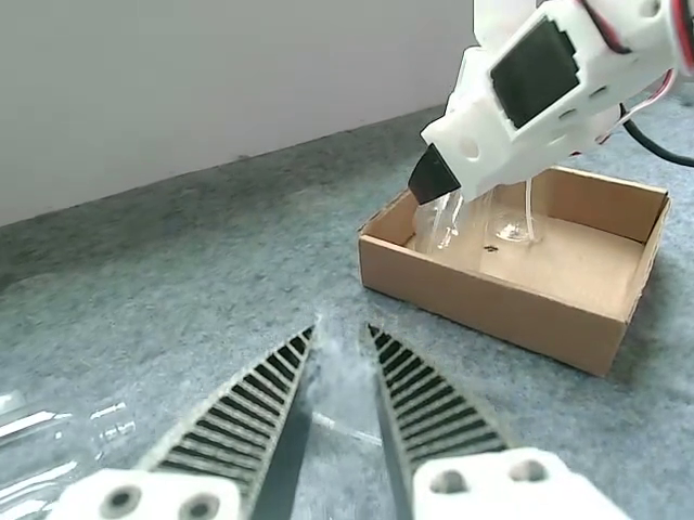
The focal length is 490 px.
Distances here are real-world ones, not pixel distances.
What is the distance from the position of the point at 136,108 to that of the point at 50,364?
232mm

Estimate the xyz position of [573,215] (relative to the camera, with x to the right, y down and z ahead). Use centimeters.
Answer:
(16.9, -3.3, 36.8)

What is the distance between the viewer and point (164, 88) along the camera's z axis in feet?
1.38

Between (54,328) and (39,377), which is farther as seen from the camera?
(54,328)

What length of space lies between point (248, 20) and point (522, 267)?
1.019 feet

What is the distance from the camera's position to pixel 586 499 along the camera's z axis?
72mm

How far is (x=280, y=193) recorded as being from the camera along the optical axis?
0.43 metres

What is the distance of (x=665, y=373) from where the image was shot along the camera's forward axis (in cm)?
25.8

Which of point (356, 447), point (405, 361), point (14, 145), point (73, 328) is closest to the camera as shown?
point (405, 361)

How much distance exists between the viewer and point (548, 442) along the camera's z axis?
0.23 m

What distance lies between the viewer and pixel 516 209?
38.7 centimetres

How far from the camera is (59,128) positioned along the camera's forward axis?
394mm

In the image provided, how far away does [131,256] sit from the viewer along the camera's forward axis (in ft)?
1.19

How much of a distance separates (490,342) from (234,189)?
10.53 inches

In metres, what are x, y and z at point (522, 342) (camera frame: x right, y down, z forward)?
(0.097, 0.047, 0.272)

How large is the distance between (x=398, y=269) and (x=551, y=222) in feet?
0.49

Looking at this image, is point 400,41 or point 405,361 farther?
point 400,41

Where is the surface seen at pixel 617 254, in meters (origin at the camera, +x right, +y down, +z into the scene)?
(0.187, -0.003, 0.339)

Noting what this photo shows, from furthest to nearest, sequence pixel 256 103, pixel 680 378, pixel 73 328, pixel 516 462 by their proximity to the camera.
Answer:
pixel 256 103, pixel 73 328, pixel 680 378, pixel 516 462

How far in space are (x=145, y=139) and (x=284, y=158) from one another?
127mm

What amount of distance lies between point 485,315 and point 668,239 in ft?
0.59

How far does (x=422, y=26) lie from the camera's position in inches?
20.55

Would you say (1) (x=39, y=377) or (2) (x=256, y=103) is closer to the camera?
(1) (x=39, y=377)
